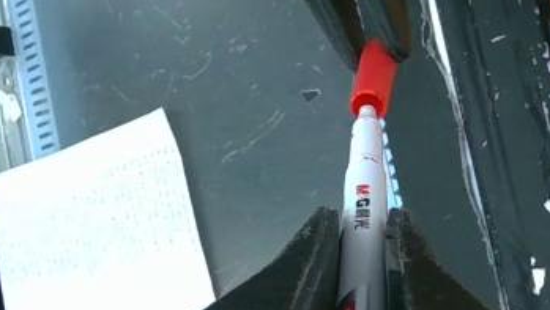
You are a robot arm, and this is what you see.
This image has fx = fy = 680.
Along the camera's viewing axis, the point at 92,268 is 644 mm out.
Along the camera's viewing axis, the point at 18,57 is 703 mm out.
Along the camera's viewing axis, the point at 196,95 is 551 mm out.
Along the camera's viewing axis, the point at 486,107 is 399 mm out.
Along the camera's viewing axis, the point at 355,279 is 123 mm out.
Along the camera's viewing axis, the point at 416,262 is 106 mm out.
